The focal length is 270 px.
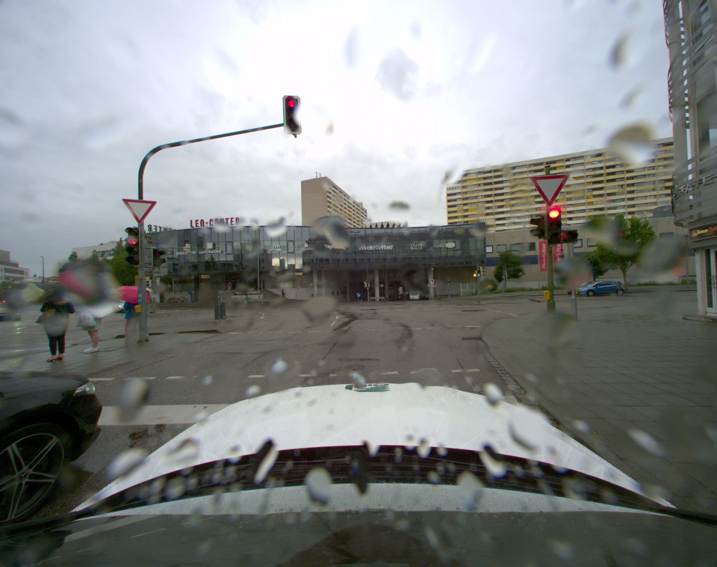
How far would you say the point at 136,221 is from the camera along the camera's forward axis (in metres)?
7.91

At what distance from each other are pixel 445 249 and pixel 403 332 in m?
41.1

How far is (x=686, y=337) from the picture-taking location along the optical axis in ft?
20.6

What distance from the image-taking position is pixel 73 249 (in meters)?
79.5

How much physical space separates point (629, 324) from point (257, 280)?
4977cm

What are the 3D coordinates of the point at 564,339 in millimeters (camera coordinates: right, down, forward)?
(4951, 1396, 6616)

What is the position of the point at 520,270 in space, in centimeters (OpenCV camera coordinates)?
(2615, -191, 4468)

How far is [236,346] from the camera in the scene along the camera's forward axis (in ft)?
23.6

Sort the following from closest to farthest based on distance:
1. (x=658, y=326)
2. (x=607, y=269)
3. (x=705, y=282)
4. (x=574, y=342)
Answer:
(x=574, y=342), (x=658, y=326), (x=705, y=282), (x=607, y=269)

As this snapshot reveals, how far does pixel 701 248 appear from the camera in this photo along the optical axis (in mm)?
9048

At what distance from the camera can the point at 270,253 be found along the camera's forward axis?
45.6m

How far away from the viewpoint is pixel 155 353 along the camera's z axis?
6.40 metres

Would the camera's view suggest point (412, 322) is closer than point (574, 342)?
No

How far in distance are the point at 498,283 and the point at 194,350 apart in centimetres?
5381

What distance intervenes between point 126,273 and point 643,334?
71056mm

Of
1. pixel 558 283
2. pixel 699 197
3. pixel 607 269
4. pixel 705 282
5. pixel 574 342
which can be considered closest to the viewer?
pixel 574 342

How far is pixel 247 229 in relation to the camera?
42.4 metres

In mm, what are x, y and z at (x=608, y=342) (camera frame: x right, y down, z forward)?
(5585, 1368, 6111)

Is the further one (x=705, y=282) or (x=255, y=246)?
(x=255, y=246)

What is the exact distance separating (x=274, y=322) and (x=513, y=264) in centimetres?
4319

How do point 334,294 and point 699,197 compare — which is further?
point 334,294

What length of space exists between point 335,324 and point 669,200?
1314cm

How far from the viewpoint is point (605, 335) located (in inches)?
272
